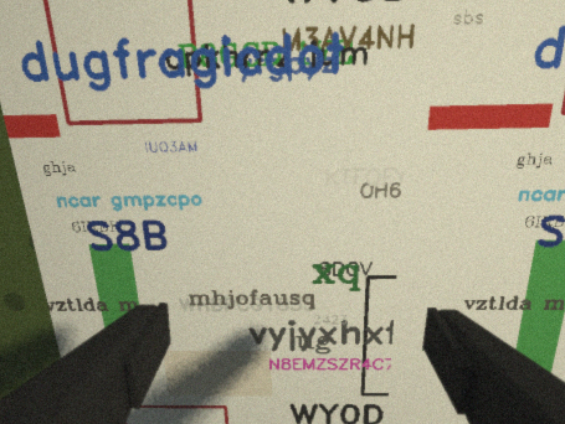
What is the distance between the camera and the surface at (276, 397)? Reply in plain English. -> Somewhere near 6.4 in.
From this vantage point, how far off is the surface at (18, 335)? Reply in plain English. -> It's roughly 6.3 in from the lens.
How far back from the lens is the surface at (52, 89)? Reply in plain English. -> 5.1 in, roughly.
Tell me if the surface at (205, 220) is beyond 3 in from the camera. -> Yes.
For the log: distance between the surface at (276, 397) and the surface at (416, 192)? Reply in plain English. -> Around 3.9 in.
Give me the depth of the surface at (263, 141). Reply in plain English. -> The camera is 5.2 in from the surface at (263, 141).
